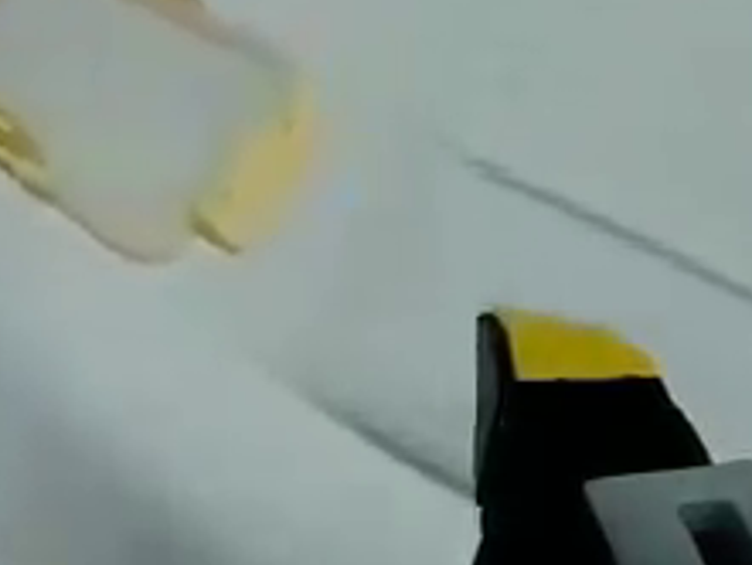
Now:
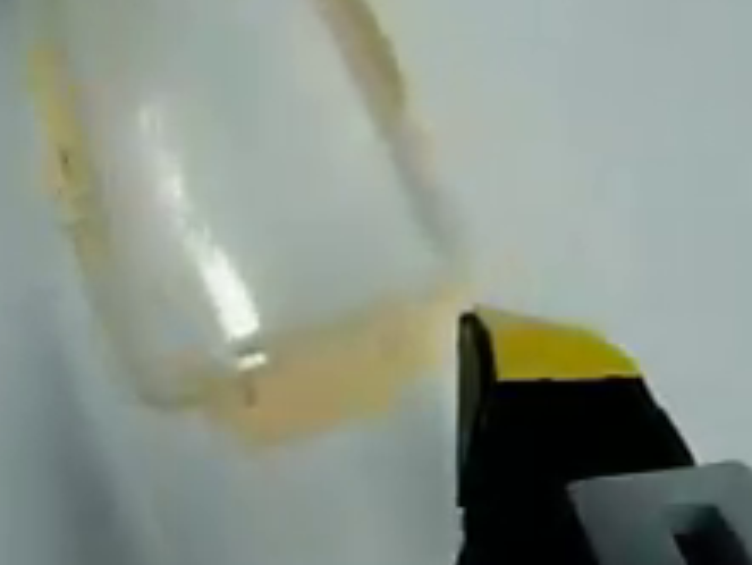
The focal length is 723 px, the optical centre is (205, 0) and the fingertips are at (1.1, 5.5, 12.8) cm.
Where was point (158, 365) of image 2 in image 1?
[135, 235]
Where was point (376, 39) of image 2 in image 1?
out of view
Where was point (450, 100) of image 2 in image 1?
out of view
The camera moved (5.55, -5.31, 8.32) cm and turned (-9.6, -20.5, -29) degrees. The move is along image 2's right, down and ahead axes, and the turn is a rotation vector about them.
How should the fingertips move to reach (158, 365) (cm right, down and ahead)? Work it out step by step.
In image 1: (135, 235)
Lens distortion: too large to triangulate
Depth: about 18.0 cm
Right of the camera: about -1.3 cm
Down from the camera: about 10.0 cm
From the fingertips = (right, down, depth) - fingertips = (-1.3, 10.0, 18.0) - (1.1, 5.5, 12.8) = (-2.4, 4.5, 5.2) cm
Is that point where the fingertips would close? no
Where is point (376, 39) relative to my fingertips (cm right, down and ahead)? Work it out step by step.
In image 1: out of view, so can't triangulate
Depth: about 20.7 cm
Right of the camera = (x - centre x) * depth / focal length = (376 - 205) * 20.7 / 723 = 4.9 cm
Down from the camera = (y - centre y) * depth / focal length = (39 - 0) * 20.7 / 723 = 1.1 cm
From the fingertips = (right, down, depth) - fingertips = (4.9, 1.1, 20.7) - (1.1, 5.5, 12.8) = (3.8, -4.4, 7.9) cm
Is that point where the fingertips would close? no
